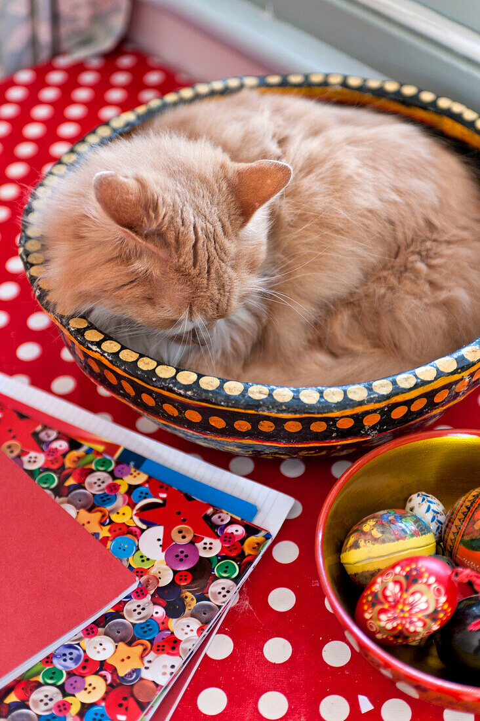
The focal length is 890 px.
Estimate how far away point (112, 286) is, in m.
0.583
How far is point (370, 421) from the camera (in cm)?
52.6
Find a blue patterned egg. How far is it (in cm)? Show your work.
Pixel: (428, 511)
Edges: (413, 493), (441, 539)
Apparent span = √((441 - 413)² + (539 - 493)²) = 54 px
True span ≈ 3.3 cm
Depth = focal length · true span / apparent span = 890 · 3.3 / 54 = 54.4 cm
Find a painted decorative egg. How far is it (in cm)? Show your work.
Pixel: (407, 601)
Edges: (360, 628), (451, 575)
Apparent span = √((451 - 360)² + (628 - 575)²) = 105 px
True span ≈ 5.6 cm
Depth = focal length · true span / apparent span = 890 · 5.6 / 105 = 47.5 cm
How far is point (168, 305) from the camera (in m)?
0.574
